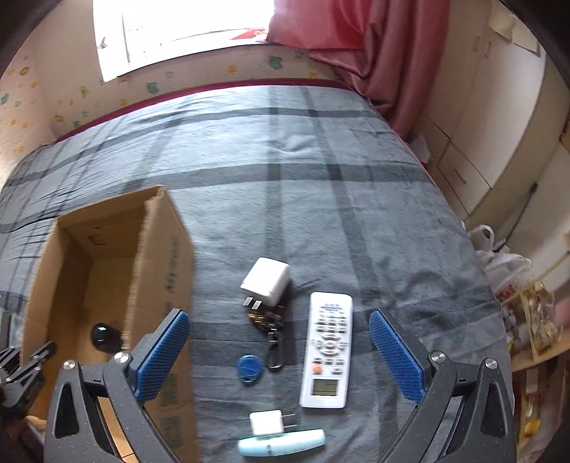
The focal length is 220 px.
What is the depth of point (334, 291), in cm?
26.4
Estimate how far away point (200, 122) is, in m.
0.53
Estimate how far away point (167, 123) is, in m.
0.54
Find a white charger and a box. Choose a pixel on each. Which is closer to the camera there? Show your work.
White charger: at (266, 282), depth ≈ 24.9 cm
Box: at (117, 259), depth ≈ 28.6 cm
Depths: 24.9 < 28.6
Answer: white charger
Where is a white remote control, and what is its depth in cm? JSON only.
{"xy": [329, 333], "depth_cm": 22.3}
